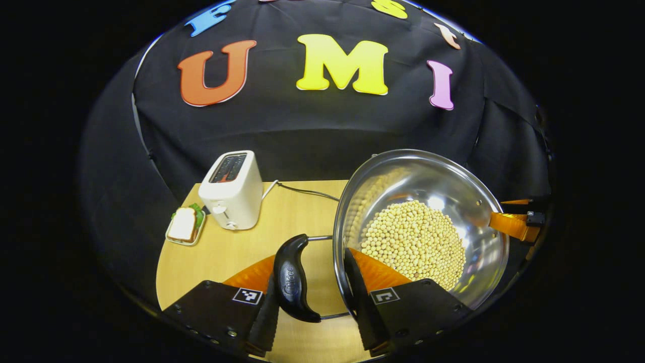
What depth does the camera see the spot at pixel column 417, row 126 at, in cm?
57.9 cm.
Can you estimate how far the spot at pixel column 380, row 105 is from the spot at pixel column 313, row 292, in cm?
71.7 cm.
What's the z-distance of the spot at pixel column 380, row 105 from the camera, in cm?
53.5 cm.
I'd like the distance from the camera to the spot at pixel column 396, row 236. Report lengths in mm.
172 mm.
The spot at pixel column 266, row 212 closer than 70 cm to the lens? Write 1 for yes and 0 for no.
1
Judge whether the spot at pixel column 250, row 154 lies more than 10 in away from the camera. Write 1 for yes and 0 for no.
1
